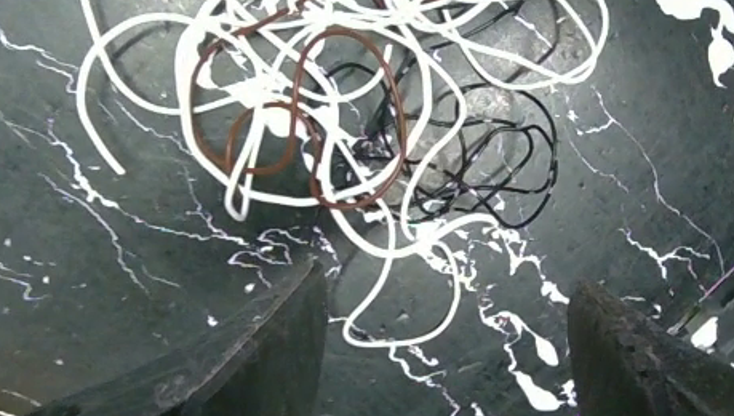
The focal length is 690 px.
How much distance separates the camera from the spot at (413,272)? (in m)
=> 0.263 m
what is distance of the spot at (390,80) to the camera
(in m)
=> 0.245 m
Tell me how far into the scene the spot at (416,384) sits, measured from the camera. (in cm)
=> 27.3 cm
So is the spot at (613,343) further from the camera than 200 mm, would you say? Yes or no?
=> no
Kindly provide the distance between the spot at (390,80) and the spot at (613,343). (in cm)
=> 16.1 cm
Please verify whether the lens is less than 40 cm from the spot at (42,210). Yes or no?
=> yes
